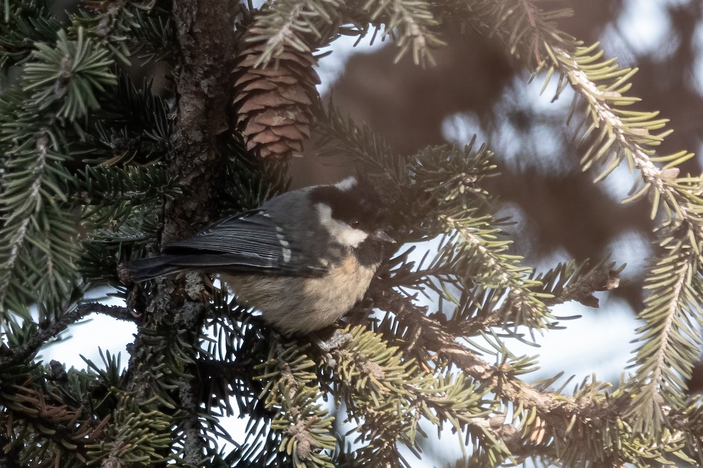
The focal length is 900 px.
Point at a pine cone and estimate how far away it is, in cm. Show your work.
Location: (274, 101)
Opposite edges: (256, 31), (274, 157)
Size in pixels = sqrt((274 - 256)**2 + (157 - 31)**2) = 127 px
Actual size ~ 4.6 cm
Distance from the camera = focal length * actual size / size in pixels = 900 * 4.6 / 127 = 32.6 cm
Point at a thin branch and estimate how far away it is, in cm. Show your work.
Location: (497, 375)
Opposite edges: (372, 295), (613, 419)
Size in pixels = sqrt((613 - 372)**2 + (419 - 295)**2) = 271 px
Actual size ~ 9.5 cm
Distance from the camera = focal length * actual size / size in pixels = 900 * 9.5 / 271 = 31.5 cm
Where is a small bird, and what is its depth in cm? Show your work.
Location: (289, 254)
Opposite edges: (131, 278), (393, 240)
Size in pixels = sqrt((393 - 131)**2 + (278 - 240)**2) = 265 px
Actual size ~ 11.1 cm
Distance from the camera = focal length * actual size / size in pixels = 900 * 11.1 / 265 = 37.7 cm
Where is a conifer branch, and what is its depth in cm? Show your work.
Location: (502, 274)
Opposite edges: (445, 214), (548, 326)
Size in pixels = sqrt((548 - 445)**2 + (326 - 214)**2) = 152 px
Actual size ~ 5.3 cm
Distance from the camera = focal length * actual size / size in pixels = 900 * 5.3 / 152 = 31.4 cm
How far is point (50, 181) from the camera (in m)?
0.273
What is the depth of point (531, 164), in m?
0.435
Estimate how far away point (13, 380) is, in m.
0.296
